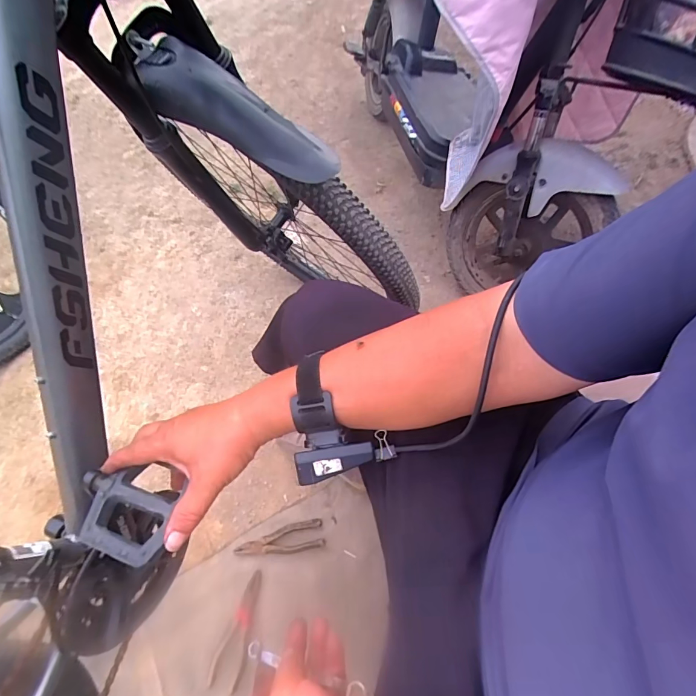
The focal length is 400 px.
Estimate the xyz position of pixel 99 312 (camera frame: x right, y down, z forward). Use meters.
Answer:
(-0.665, -0.096, 1.060)

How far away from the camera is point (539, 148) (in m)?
0.739

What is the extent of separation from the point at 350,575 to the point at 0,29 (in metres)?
0.785

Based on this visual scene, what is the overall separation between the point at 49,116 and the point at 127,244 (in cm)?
95.3

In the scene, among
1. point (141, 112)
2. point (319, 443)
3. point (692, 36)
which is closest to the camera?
point (319, 443)

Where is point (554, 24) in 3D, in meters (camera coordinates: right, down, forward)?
(0.367, -0.574, 0.696)

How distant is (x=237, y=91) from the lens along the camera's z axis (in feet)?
1.438

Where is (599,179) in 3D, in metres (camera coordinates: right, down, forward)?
(0.449, -0.302, 0.705)

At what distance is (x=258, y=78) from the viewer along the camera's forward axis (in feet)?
5.222

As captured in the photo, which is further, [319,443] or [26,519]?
[26,519]

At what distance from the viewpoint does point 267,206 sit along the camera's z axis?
76.9 centimetres

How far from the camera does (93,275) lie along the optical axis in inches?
44.51

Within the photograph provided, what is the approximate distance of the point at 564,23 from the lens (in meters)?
0.676

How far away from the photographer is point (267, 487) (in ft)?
2.667

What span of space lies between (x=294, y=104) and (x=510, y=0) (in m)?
1.158

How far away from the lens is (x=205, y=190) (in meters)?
0.570

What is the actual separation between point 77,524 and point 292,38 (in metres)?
2.016

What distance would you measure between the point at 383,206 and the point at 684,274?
104.5cm

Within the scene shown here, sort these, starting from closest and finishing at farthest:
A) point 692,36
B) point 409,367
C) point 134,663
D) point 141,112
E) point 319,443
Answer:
1. point 409,367
2. point 319,443
3. point 141,112
4. point 692,36
5. point 134,663

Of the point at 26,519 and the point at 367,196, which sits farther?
the point at 367,196

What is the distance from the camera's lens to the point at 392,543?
346 mm

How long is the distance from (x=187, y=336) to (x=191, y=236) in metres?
0.381

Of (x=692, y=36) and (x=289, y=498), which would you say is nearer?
(x=692, y=36)
